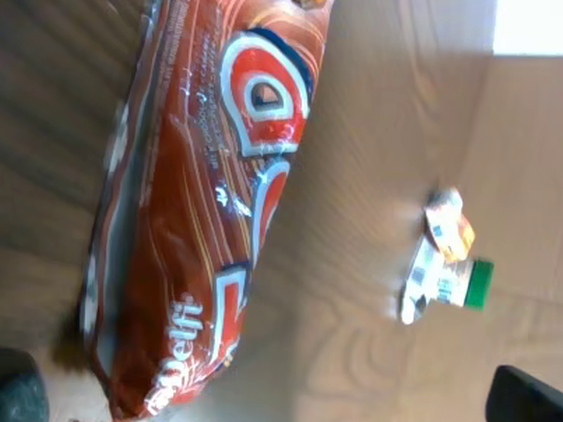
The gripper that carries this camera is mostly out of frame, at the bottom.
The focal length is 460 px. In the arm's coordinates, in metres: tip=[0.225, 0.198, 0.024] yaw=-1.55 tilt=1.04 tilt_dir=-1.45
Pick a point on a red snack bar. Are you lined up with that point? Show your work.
Red snack bar: pixel (229, 60)
Going straight down, the gripper lands at: (209, 390)
Offset right in the picture ≈ 0.023 m
Offset up in the picture ≈ 0.069 m
Picture right, in the arm's axes = (cos(yaw), sin(yaw)) = (cos(-1.55), sin(-1.55)) = (0.021, -1.000)
Picture up, in the arm's axes = (-sin(yaw), cos(yaw)) = (1.000, 0.021)
Move = offset right × picture right + offset up × picture up = 0.023 × (0.021, -1.000) + 0.069 × (1.000, 0.021) = (0.069, -0.022) m
Target = tip + move = (0.225, 0.198) + (0.069, -0.022) = (0.294, 0.176) m
Length of the move = √(0.069² + (-0.022)²) = 0.072 m
Lined up (within 0.02 m)? 0.072 ≥ 0.02, so no
